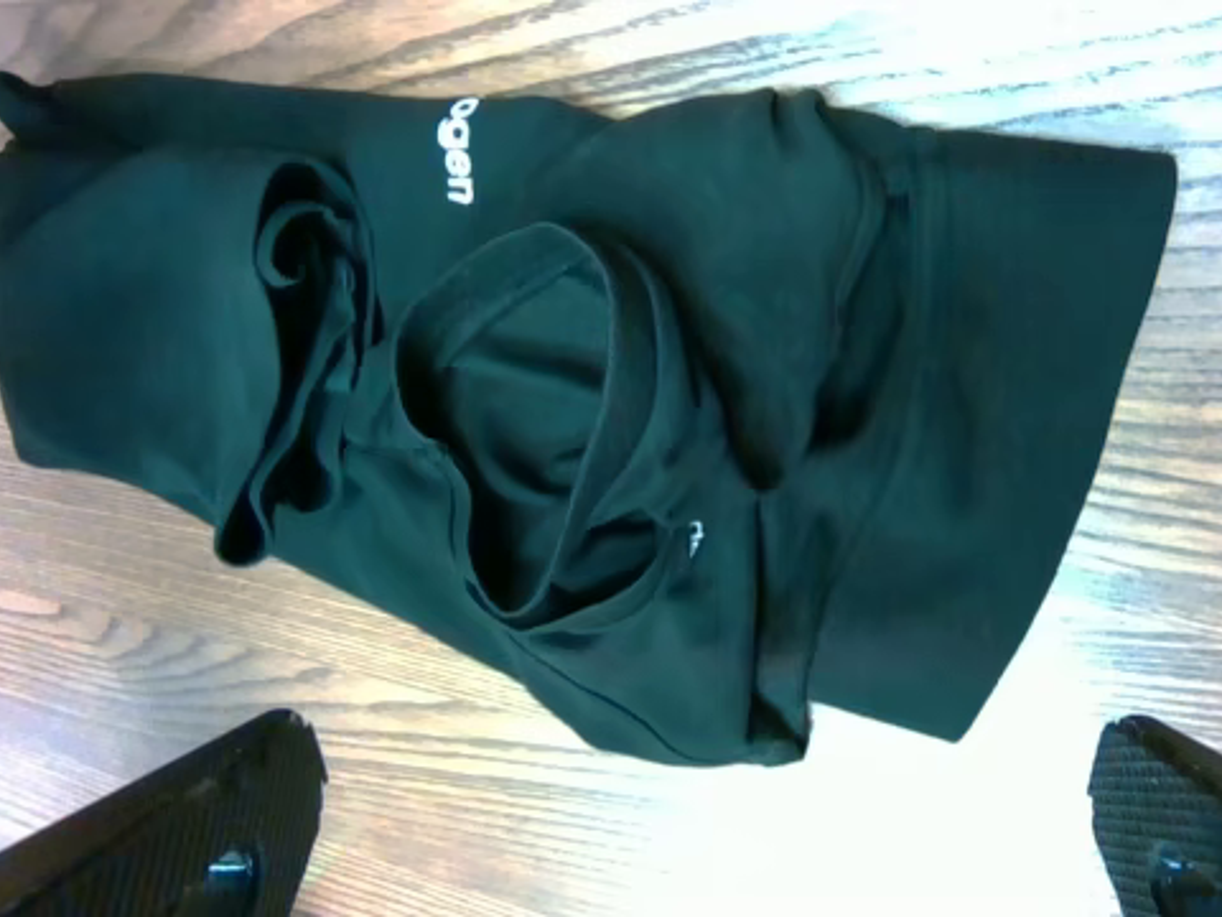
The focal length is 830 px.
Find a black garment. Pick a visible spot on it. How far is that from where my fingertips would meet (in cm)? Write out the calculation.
Where the fingertips would meet: at (703, 758), depth ≈ 9.5 cm
Black garment: at (642, 383), depth ≈ 21.2 cm
Ahead = object depth - fingertip depth = 21.2 - 9.5 = 11.7 cm
Right of the fingertips ≈ -1.6 cm
Down from the fingertips ≈ -5.3 cm
Straight-line distance = √(ahead² + right² + down²) = √(11.7² + (-1.6)² + (-5.3)²) = 12.9 cm
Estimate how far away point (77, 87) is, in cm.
30.2
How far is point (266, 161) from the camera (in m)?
0.246
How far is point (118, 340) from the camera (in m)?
0.289
